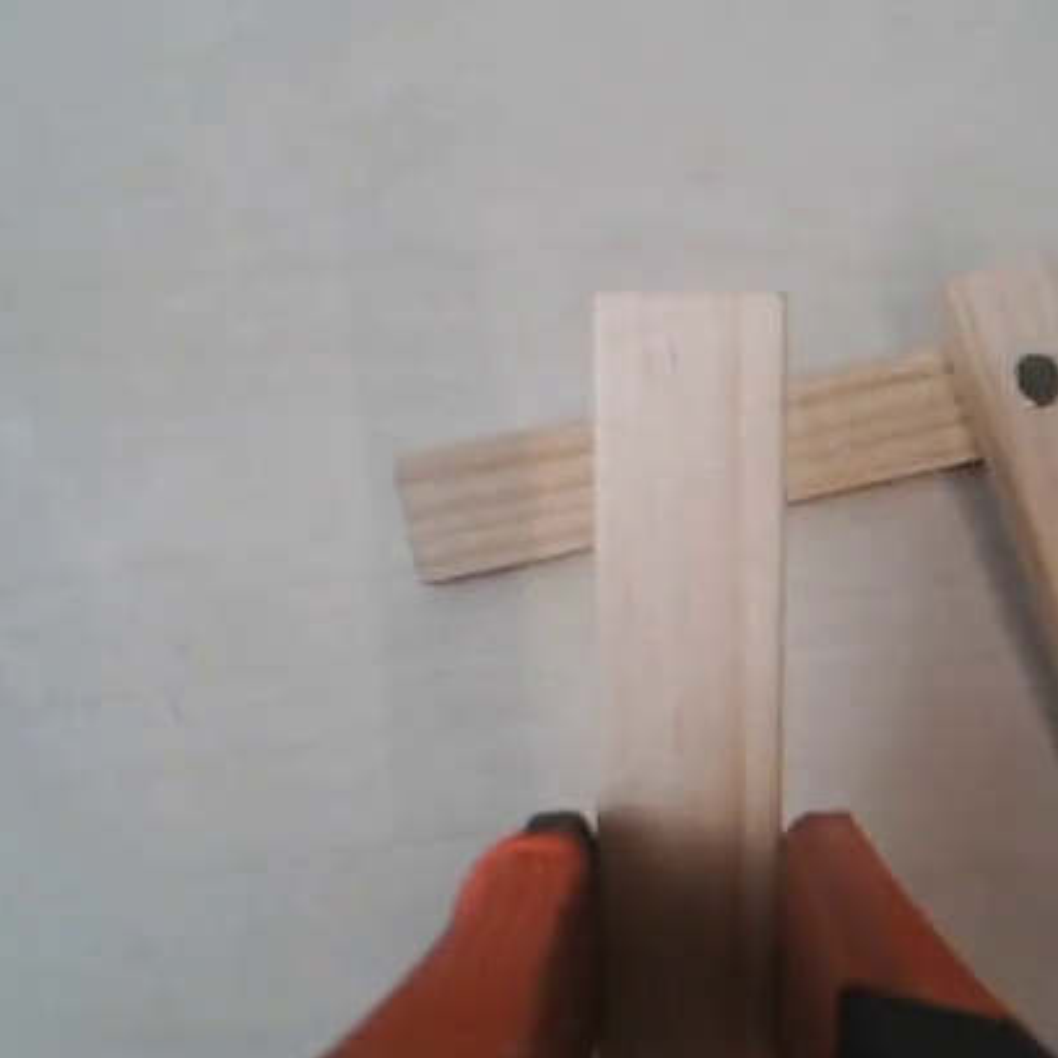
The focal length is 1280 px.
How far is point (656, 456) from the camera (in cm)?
10.5
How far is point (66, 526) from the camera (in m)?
0.164
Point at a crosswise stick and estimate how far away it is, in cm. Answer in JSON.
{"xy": [687, 362], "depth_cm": 10.5}
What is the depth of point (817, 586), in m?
0.184
